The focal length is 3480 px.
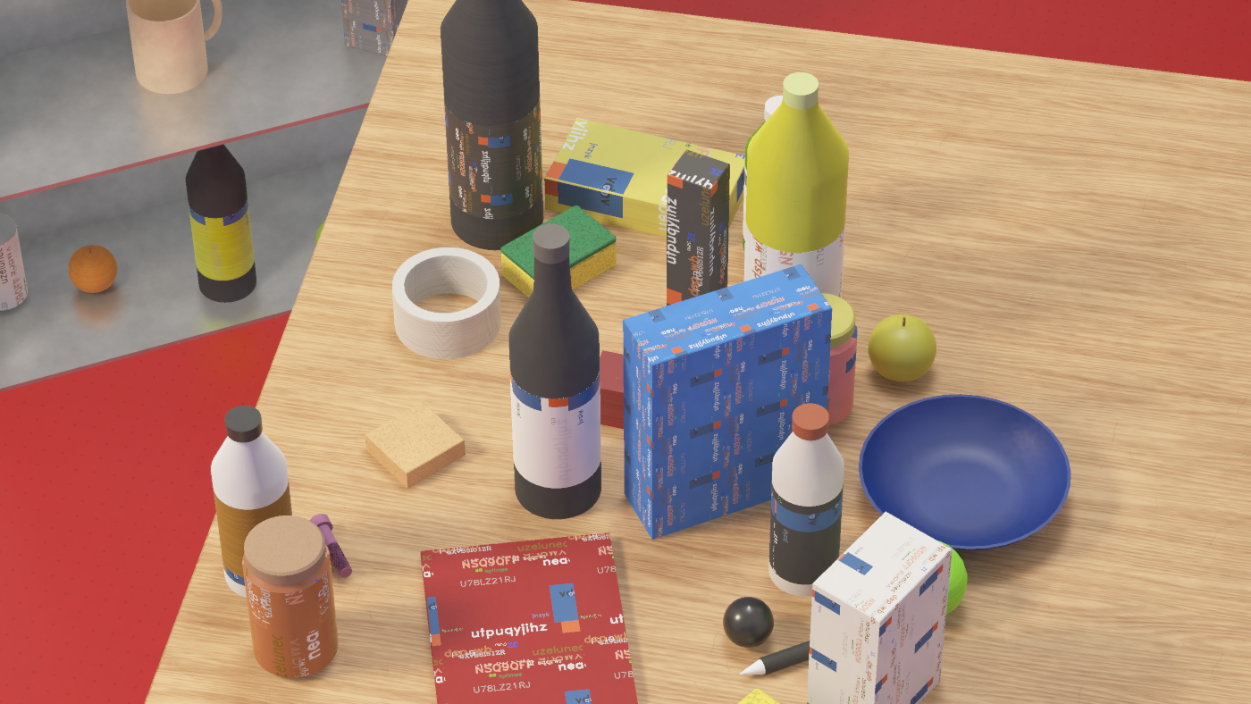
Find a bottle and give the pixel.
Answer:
(555, 389)

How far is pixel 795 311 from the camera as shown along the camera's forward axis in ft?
9.510

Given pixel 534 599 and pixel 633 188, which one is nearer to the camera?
pixel 534 599

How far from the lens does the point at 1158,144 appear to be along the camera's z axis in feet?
11.048

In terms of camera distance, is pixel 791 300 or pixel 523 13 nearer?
pixel 791 300

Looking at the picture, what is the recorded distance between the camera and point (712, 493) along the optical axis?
2.998 metres

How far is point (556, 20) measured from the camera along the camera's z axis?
11.501ft

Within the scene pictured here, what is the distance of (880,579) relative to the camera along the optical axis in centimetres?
275.4

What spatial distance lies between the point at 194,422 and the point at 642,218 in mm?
1287

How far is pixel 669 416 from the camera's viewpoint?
2907 millimetres

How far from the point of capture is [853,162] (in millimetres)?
3351

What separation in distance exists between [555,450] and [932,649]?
0.368 metres

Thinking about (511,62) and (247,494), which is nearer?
(247,494)

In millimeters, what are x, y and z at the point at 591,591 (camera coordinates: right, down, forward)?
(-28, 203, 2953)

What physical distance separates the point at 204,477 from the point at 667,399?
5.110 ft

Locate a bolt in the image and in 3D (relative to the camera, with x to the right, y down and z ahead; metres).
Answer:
(332, 545), at (-0.251, 0.166, 2.984)

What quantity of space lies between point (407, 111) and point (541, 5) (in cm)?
20.7

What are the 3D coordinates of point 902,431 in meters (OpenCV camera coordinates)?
(0.244, 0.070, 3.066)

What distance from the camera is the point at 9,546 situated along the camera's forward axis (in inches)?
167.72
